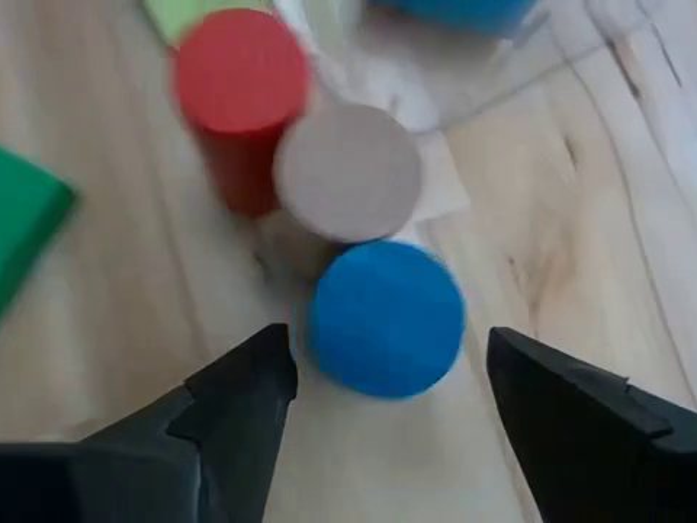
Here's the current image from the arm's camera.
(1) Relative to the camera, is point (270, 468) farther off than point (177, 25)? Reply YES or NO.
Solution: NO
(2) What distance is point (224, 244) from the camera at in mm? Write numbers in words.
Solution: One hundred fifty-one millimetres
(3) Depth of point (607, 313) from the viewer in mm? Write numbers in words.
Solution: One hundred sixty-two millimetres
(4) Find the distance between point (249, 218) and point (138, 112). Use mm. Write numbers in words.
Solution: Fifty-two millimetres
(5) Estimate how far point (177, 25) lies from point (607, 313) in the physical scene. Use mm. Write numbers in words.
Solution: One hundred eighty-one millimetres
